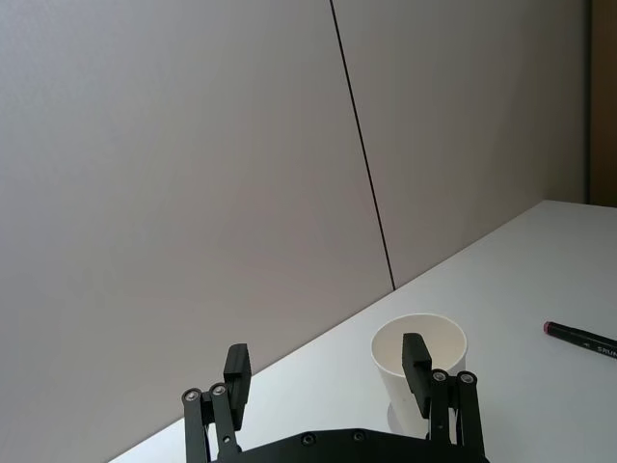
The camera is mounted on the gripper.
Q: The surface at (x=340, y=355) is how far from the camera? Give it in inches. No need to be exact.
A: About 21 inches
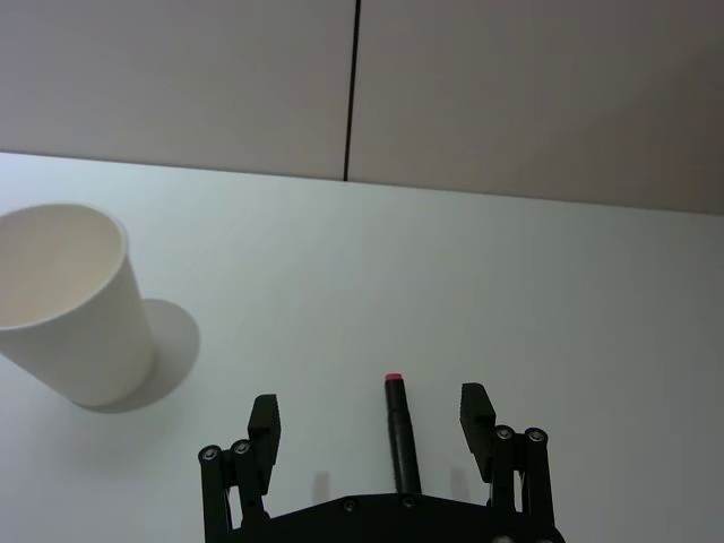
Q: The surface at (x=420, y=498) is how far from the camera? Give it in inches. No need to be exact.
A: About 4 inches
